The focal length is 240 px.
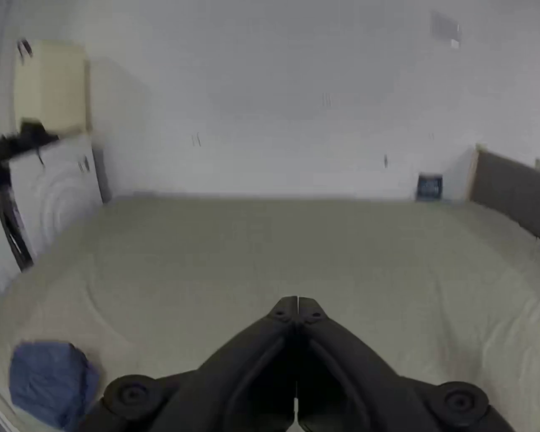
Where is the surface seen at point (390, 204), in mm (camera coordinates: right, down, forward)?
(590, -52, 1068)

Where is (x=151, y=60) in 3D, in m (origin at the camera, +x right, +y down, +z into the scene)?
(-0.649, -0.784, 0.972)

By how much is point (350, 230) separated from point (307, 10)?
1.034m

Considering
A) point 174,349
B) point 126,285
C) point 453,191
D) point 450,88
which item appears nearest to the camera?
point 174,349

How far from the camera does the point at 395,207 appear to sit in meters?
1.031

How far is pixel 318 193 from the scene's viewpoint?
47.46 inches

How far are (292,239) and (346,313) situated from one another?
348mm

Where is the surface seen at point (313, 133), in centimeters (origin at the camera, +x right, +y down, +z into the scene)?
(20.6, -39.8, 108.7)

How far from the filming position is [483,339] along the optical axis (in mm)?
323

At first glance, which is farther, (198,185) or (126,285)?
(198,185)

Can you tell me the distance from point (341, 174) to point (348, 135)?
0.659 feet

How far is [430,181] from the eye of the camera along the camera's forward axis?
1131 mm

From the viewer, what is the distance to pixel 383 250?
69.2 centimetres

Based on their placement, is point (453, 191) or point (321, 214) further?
point (453, 191)

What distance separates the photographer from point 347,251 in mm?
700

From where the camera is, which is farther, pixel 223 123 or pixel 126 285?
pixel 223 123

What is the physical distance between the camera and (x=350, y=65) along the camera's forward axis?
93.1 cm

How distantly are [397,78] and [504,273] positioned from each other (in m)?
0.995

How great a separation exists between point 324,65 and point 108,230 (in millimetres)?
1179

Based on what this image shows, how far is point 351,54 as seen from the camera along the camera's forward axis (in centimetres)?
90.7

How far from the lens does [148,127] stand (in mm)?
1122

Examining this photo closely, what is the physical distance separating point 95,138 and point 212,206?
914 millimetres

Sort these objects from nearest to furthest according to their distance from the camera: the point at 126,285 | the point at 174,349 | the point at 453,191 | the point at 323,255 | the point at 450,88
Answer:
the point at 174,349 → the point at 126,285 → the point at 323,255 → the point at 450,88 → the point at 453,191
